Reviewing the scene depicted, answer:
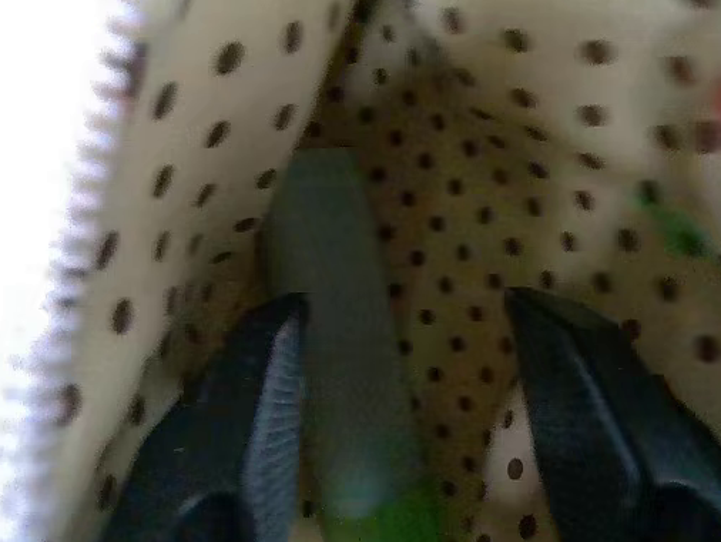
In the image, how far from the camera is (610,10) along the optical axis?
66 mm

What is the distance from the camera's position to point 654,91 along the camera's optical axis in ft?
0.227

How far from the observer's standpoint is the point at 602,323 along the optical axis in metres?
0.079

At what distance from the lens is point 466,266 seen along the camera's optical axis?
0.123 metres

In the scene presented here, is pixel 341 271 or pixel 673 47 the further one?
pixel 341 271

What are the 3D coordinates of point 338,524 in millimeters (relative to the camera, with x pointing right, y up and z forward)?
(-5, -54, 122)

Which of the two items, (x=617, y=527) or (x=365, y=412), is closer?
(x=617, y=527)

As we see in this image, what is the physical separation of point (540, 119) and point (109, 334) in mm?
70

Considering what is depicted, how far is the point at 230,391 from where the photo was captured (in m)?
0.068

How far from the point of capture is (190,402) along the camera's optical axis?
2.64 inches

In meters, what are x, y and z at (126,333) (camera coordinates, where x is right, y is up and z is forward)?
(-0.029, -0.008, 0.071)

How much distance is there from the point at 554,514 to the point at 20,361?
7.0 cm

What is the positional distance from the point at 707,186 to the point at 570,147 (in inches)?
1.13

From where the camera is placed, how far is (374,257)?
11.5cm

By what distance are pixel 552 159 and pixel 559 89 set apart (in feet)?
0.079

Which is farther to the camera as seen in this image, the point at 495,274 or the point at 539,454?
the point at 495,274

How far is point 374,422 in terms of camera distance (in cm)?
12.3

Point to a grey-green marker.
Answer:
[341,392]
